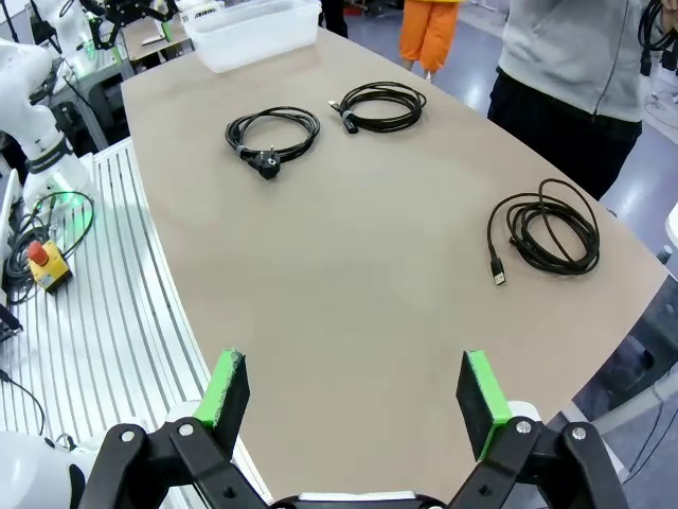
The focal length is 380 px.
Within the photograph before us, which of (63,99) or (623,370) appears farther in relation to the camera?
(63,99)

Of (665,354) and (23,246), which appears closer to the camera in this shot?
(23,246)

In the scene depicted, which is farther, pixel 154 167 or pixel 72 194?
pixel 72 194

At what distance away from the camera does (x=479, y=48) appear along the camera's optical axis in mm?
2968

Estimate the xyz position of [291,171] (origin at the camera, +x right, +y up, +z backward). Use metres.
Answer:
(-0.076, 0.140, -0.575)

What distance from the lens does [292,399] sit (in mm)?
366

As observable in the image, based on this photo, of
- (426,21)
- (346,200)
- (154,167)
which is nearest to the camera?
(346,200)

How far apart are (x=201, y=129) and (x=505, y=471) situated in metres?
0.734

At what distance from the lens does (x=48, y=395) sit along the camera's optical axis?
0.509 meters

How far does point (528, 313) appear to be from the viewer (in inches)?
16.04

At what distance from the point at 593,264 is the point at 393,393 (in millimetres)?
310

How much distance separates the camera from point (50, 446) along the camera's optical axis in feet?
0.920

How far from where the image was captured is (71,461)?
29.9 centimetres

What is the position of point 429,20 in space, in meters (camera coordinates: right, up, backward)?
(0.493, 1.349, -1.803)

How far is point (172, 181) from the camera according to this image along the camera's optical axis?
582 millimetres

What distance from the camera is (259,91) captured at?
0.748 metres

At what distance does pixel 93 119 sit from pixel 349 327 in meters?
1.977

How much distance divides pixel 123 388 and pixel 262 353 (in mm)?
312

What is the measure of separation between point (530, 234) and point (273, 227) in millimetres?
338

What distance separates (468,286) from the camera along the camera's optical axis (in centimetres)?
43.4

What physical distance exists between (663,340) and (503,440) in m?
1.195

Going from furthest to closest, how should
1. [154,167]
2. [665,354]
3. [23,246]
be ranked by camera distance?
[665,354], [23,246], [154,167]

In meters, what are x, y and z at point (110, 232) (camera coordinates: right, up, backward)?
(-0.507, 0.066, -0.737)
